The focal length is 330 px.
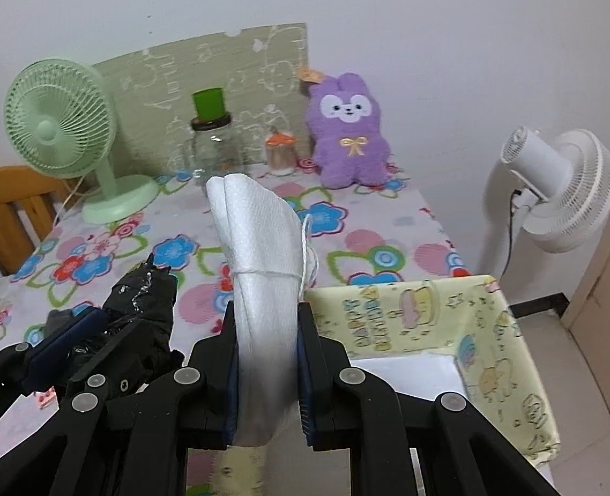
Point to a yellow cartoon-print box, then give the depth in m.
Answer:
[484,323], 0.228 m

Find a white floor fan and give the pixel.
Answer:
(559, 189)

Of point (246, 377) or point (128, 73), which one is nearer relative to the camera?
point (246, 377)

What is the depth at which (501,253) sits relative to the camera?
0.705 m

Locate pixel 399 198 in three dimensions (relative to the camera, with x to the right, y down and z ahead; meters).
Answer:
(0.156, -0.079, 0.523)

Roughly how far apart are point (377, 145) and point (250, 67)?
0.283 meters

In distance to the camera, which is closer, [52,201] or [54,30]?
[54,30]

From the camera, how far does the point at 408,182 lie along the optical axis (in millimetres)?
567

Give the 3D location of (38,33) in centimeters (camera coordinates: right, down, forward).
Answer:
(-56.6, -46.6, 42.4)

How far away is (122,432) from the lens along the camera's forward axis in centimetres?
6.1

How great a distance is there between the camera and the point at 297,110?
2.029 feet

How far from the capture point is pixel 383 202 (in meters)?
0.516

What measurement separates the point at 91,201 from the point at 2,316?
0.305 metres

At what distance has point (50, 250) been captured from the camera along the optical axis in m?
0.469

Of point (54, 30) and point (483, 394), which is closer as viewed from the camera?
point (483, 394)

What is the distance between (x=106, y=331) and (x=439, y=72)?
2.323 ft

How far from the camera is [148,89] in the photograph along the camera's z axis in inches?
22.00

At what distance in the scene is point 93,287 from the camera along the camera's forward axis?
39.3 centimetres

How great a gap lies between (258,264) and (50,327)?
1.066 feet
